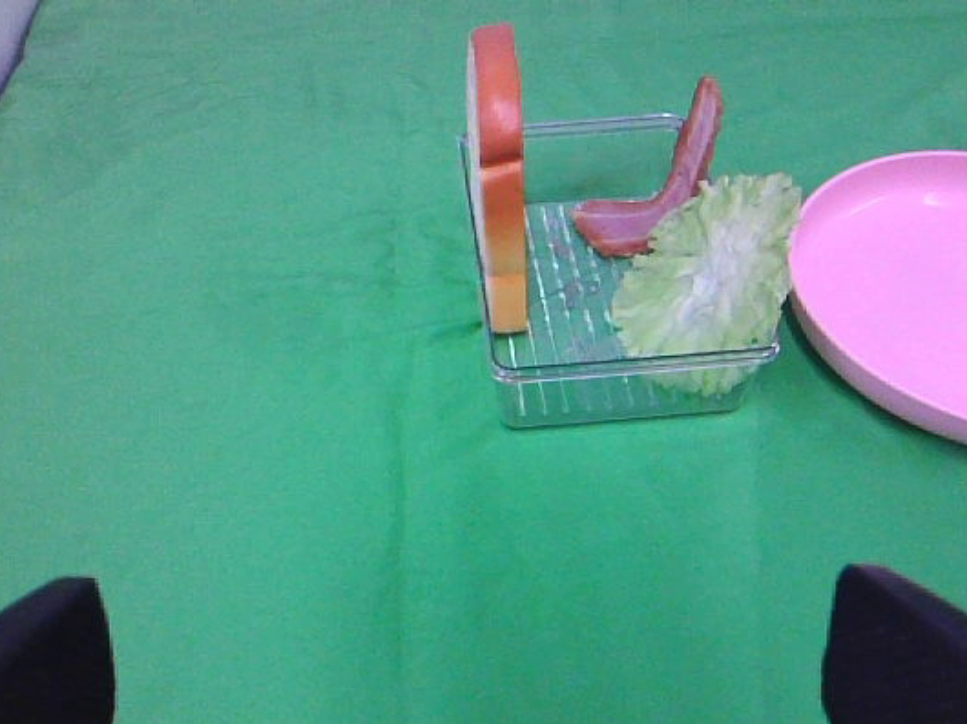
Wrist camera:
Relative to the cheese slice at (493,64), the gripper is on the left.
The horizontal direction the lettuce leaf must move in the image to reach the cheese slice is left.
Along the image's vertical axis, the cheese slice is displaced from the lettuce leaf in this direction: up.
